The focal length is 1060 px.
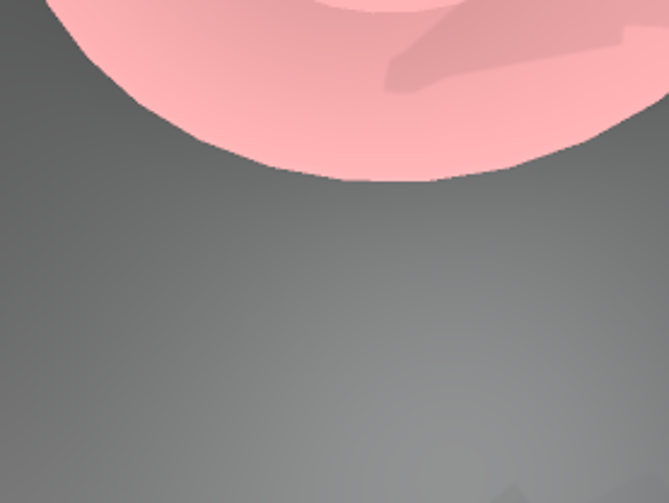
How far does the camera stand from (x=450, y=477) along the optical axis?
28.1 cm

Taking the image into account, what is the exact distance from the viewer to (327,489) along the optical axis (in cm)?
28.4

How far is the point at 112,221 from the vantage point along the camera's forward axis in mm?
302

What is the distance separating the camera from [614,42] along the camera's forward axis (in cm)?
27.8

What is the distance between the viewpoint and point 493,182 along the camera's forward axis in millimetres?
290

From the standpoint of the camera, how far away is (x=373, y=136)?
282 millimetres
